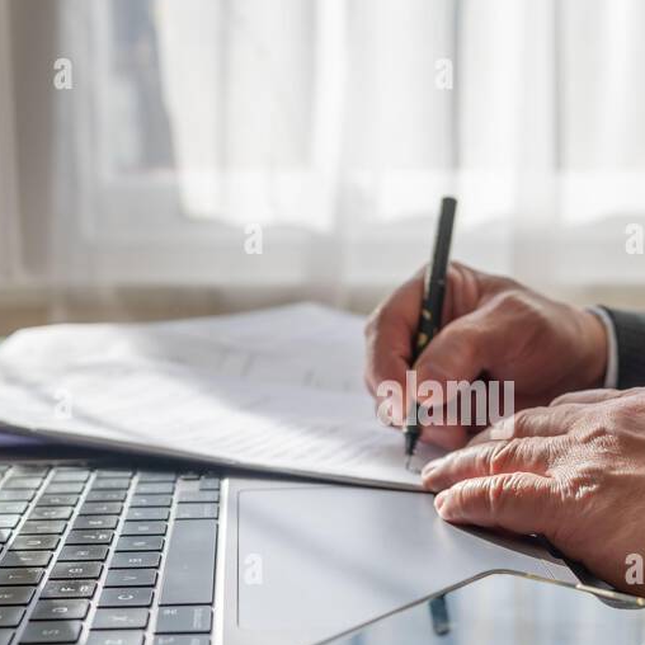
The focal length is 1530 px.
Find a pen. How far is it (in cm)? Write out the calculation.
Pixel: (429, 310)
Opposite edges: (406, 465), (450, 198)
Size in pixels = sqrt((450 - 406)^2 + (465 - 198)^2) = 271 px
Real size ≈ 12.5 cm
Depth = focal length * real size / size in pixels = 1530 * 12.5 / 271 = 70.6 cm
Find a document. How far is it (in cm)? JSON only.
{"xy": [196, 392], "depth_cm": 74.9}
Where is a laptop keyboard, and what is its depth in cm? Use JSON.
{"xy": [45, 613], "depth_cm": 45.2}
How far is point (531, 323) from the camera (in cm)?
71.7
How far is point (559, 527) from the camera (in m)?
0.530
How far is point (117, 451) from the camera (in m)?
0.649
